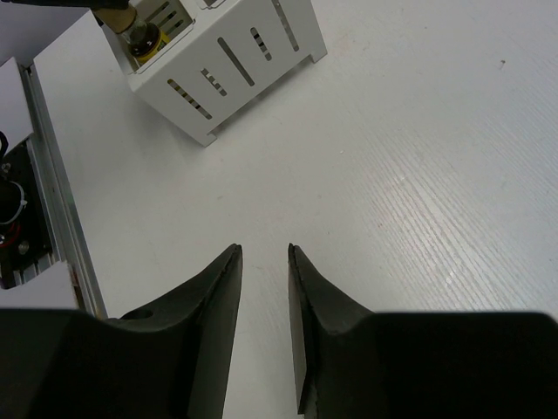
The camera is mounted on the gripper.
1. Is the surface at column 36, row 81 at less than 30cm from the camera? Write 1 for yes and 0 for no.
0
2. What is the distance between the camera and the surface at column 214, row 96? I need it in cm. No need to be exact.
I'd estimate 37cm.
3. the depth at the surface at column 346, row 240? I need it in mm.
349mm.
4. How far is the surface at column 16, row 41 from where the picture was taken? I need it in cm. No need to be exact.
Estimated at 61cm.
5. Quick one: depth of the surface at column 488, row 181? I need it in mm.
Depth: 316mm.
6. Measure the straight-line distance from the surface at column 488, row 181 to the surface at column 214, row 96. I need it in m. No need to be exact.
The distance is about 0.29m.
